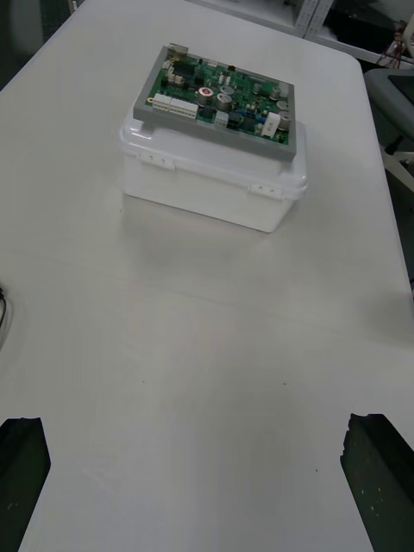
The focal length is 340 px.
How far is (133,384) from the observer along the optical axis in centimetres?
36.2

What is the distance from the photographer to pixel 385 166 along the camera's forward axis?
6.044ft

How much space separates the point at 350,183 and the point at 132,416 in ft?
1.841

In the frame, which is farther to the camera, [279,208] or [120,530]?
[279,208]

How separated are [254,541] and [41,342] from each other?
287 millimetres

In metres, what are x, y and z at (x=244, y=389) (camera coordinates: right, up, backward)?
(0.046, -0.131, -0.385)

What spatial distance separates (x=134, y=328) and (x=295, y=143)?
29.2cm

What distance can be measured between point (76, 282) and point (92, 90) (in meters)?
0.413

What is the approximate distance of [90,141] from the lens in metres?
0.549

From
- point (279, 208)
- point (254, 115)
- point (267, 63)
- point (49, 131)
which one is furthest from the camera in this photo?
point (267, 63)

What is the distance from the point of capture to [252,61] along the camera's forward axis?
2.684ft

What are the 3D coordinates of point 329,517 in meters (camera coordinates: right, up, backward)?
(0.124, -0.242, -0.333)

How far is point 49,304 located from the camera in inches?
15.39

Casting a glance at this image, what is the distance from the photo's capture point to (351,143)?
2.359 ft

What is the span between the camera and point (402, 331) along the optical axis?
0.479 m

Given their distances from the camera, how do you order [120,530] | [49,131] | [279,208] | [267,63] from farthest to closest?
[267,63] > [49,131] > [279,208] > [120,530]

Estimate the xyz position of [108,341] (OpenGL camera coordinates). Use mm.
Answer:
(-108, -76, -381)

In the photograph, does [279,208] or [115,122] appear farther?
[115,122]

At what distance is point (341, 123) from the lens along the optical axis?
29.72 inches

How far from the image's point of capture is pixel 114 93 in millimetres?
631

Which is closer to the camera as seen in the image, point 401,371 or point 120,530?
point 120,530

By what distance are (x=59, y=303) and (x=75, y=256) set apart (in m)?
0.067

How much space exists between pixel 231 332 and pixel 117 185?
280 millimetres
